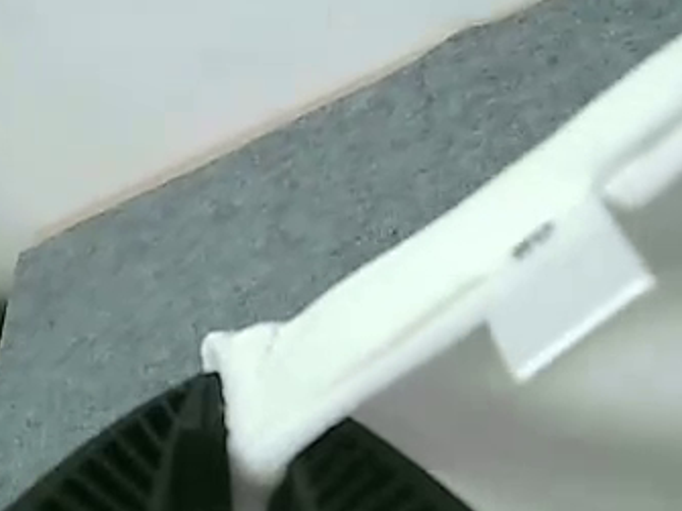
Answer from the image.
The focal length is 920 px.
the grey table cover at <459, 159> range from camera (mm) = 511
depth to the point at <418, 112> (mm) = 548
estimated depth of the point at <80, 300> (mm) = 612
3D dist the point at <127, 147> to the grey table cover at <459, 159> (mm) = 237
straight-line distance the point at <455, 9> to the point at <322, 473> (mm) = 476
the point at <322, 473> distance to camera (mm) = 111
